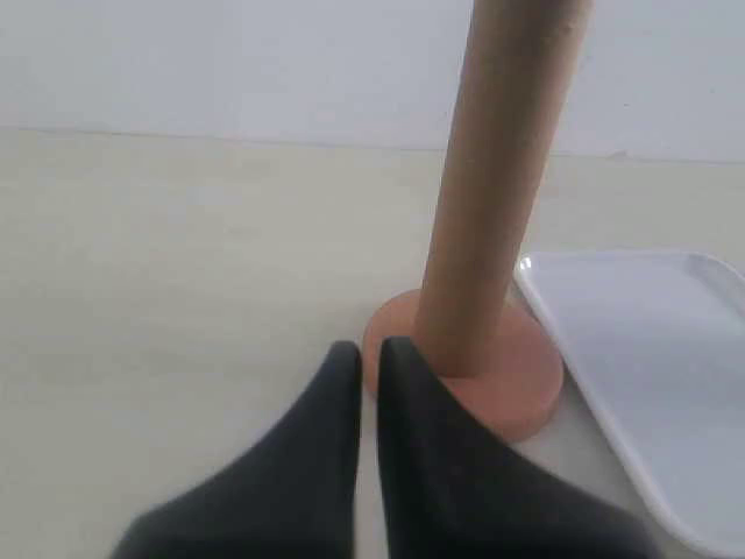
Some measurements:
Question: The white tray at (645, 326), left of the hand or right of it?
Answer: Right.

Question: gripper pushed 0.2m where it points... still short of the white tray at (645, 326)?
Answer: Yes.

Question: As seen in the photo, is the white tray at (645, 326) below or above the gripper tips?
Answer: Above.

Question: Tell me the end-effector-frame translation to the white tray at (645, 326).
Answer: 0.208m right, 0.135m down and 0.293m forward.

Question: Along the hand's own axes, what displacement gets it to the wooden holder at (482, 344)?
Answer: 0.065m right, 0.098m down and 0.199m forward.

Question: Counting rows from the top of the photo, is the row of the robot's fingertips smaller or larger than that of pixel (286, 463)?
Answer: Smaller.

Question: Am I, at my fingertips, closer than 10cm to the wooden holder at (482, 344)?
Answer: No.

